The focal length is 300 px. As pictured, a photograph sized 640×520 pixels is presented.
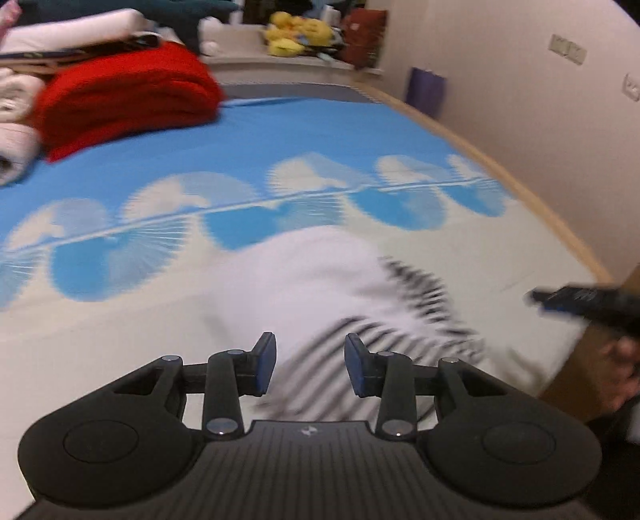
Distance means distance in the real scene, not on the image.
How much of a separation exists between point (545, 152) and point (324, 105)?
3.198 feet

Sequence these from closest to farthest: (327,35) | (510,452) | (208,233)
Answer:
(510,452) → (208,233) → (327,35)

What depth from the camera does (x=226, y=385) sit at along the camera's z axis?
0.259 feet

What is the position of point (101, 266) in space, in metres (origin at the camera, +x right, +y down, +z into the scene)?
(-0.334, -0.006, 0.385)

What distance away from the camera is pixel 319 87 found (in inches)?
49.86

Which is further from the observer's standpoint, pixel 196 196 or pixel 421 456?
pixel 196 196

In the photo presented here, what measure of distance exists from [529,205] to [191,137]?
3.465ft

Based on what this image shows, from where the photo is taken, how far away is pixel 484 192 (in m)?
0.766

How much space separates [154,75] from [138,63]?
0.071 metres

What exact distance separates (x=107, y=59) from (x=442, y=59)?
1518 millimetres

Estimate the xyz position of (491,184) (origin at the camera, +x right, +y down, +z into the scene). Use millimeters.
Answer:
(585, -280, 818)

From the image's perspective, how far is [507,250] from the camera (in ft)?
1.908

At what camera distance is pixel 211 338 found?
13.20 inches

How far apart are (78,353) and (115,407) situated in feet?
1.120

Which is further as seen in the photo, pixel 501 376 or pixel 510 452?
pixel 501 376

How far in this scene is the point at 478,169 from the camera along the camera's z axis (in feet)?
2.866

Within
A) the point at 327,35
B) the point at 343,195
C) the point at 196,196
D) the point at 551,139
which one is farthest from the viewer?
the point at 327,35

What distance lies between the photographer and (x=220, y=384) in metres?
0.079

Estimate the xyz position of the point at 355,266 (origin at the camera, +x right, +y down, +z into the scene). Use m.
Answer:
(0.050, -0.004, 0.343)

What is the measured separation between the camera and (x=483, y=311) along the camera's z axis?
440 millimetres

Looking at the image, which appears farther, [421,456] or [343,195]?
[343,195]

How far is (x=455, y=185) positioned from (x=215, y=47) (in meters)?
1.165

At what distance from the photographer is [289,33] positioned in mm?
1150
